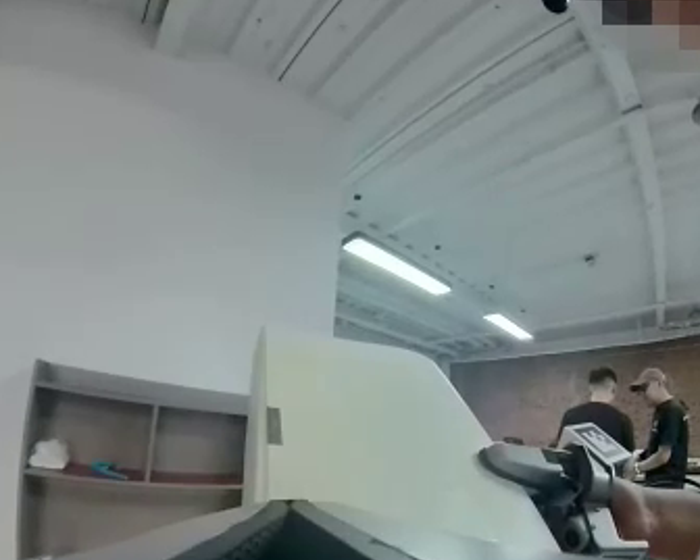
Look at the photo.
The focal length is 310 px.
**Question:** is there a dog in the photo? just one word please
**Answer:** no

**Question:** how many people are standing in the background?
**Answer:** there are two people in the background.

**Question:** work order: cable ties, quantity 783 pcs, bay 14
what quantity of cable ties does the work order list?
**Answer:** the work order lists 783 pcs of cable ties.

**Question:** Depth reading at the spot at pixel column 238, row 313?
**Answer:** About 1.04 m.

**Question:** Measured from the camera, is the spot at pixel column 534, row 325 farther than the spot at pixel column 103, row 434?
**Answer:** Yes.

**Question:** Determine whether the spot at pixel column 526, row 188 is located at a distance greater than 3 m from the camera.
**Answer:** No.

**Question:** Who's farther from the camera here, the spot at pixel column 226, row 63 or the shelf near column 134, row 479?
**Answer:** The spot at pixel column 226, row 63.

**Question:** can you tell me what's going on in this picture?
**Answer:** it's an indoor room with a white beamed ceiling, a grey shelf unit by a white wall, a big pale panel up close, and people in dark shirts in the background.

